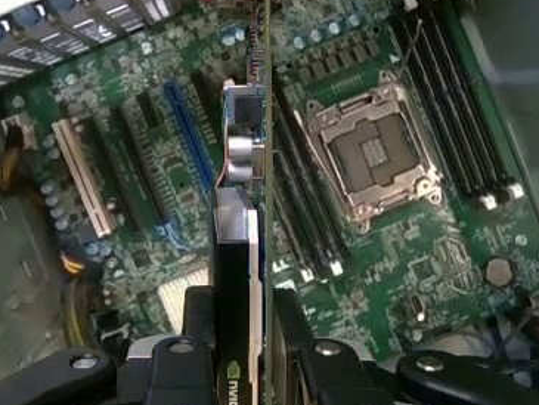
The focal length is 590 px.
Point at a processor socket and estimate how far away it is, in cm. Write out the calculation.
Location: (368, 141)
Edges: (350, 99), (393, 206)
Size in pixels = sqrt((393 - 350)^2 + (206 - 99)^2) = 115 px
Actual size ≈ 8.1 cm
Distance from the camera = focal length * actual size / size in pixels = 590 * 8.1 / 115 = 41.6 cm
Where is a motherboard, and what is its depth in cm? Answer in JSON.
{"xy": [411, 238], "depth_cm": 41.4}
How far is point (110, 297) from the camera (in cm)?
41.9
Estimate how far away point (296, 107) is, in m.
0.412
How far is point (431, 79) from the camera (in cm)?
40.9
